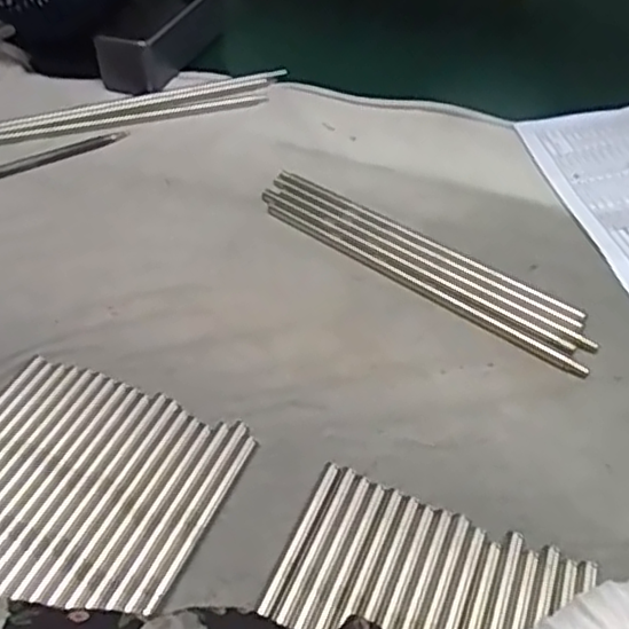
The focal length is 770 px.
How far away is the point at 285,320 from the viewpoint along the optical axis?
0.462 metres

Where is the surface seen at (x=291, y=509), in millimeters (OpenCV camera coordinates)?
(-11, 92, 370)

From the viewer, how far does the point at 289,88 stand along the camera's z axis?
63.6 cm

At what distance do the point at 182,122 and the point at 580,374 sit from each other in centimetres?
37.8

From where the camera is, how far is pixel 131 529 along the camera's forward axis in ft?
1.187

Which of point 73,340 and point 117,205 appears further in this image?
point 117,205

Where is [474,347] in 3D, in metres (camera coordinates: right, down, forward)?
(0.088, 0.018, 0.433)

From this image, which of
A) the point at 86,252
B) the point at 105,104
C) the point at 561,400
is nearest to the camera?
the point at 561,400

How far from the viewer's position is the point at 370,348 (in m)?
0.440

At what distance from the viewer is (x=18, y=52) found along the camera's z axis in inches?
27.35

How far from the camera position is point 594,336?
0.439 meters

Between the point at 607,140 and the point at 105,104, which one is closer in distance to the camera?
the point at 607,140

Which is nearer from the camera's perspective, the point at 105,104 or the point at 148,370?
the point at 148,370

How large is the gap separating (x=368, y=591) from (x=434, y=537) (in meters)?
0.039

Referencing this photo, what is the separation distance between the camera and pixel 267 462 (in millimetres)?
390

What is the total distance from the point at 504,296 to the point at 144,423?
0.722 ft

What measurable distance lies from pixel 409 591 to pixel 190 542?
0.331 feet

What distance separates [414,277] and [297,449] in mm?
141

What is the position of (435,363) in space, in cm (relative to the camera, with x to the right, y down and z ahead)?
(6.6, 2.7, 42.7)

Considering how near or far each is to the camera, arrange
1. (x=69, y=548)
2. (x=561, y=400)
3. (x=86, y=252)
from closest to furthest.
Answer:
(x=69, y=548) → (x=561, y=400) → (x=86, y=252)

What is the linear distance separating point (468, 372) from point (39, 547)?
23.2 centimetres

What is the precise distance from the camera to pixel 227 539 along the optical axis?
364 millimetres

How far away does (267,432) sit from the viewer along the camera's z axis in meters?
0.402
